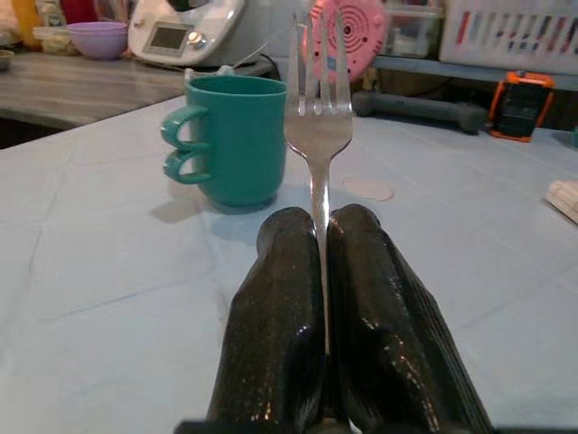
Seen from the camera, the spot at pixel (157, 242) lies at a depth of 10 inches.
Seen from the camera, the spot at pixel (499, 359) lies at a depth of 7 inches.
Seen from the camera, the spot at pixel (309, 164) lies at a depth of 5 inches.
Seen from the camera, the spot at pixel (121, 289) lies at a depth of 8 inches.
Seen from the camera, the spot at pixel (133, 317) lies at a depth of 7 inches.
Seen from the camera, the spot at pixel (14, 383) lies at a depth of 6 inches.
